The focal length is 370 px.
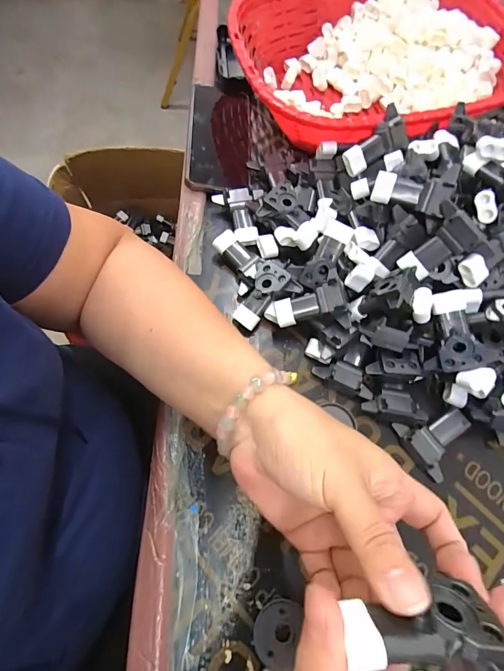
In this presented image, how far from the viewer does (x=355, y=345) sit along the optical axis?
14.13 inches

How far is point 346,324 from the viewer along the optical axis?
0.335m

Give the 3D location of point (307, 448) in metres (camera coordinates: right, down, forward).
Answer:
(0.028, 0.058, 0.202)

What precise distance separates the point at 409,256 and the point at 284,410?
0.202 metres

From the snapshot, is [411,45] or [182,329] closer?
[182,329]

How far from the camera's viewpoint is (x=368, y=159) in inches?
14.27

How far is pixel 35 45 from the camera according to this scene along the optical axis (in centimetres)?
140.6

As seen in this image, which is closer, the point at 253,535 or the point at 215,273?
the point at 253,535

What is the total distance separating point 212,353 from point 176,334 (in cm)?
3.6

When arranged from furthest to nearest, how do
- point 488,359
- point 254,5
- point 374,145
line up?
point 254,5, point 374,145, point 488,359

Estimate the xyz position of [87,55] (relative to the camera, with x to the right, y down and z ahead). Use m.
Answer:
(-0.655, -1.118, 1.380)

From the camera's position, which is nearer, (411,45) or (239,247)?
(239,247)

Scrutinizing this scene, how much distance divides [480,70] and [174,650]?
2.214ft

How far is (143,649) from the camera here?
0.925 ft

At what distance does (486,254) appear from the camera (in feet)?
0.995

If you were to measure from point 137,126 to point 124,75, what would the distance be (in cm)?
19.4

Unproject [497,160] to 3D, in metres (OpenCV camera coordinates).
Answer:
(0.214, -0.155, 0.324)

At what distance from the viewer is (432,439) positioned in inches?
13.46

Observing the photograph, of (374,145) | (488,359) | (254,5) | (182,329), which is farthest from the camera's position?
(254,5)

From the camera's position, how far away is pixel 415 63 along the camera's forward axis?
47.7 centimetres

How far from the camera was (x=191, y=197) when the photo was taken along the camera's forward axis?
41.9 cm

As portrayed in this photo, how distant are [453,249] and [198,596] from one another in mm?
346

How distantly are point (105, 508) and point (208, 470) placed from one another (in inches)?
3.76
